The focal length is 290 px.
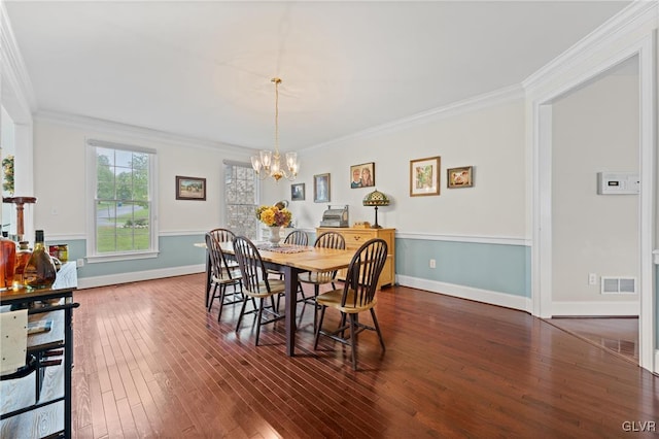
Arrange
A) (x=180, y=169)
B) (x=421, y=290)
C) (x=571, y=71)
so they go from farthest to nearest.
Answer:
(x=180, y=169)
(x=421, y=290)
(x=571, y=71)

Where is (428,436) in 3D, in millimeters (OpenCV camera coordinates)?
(522, 1139, 1505)

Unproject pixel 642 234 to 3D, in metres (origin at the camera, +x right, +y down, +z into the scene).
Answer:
(2.34, 0.11, 2.15)

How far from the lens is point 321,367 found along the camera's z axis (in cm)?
219

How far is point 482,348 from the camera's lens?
2.47 metres

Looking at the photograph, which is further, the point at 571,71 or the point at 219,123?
the point at 219,123

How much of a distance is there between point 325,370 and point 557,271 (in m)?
2.84

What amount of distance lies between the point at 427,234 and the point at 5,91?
5098mm

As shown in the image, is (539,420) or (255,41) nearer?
(539,420)

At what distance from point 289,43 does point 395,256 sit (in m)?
3.35

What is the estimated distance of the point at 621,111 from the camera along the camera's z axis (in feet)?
10.3

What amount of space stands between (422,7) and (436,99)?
71.3 inches

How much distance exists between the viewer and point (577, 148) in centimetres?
320

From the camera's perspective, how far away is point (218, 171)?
19.3 ft

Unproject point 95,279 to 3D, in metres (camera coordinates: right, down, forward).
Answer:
(-3.69, 0.95, 4.51)

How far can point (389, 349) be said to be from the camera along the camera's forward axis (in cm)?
245

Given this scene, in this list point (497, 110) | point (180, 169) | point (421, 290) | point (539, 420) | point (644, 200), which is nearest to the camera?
point (539, 420)

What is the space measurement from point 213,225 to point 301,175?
213 centimetres

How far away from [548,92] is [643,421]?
291 cm

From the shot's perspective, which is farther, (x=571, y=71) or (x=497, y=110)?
(x=497, y=110)

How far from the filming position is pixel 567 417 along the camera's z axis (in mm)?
1631

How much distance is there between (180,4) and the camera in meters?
2.02

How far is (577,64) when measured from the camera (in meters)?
2.67
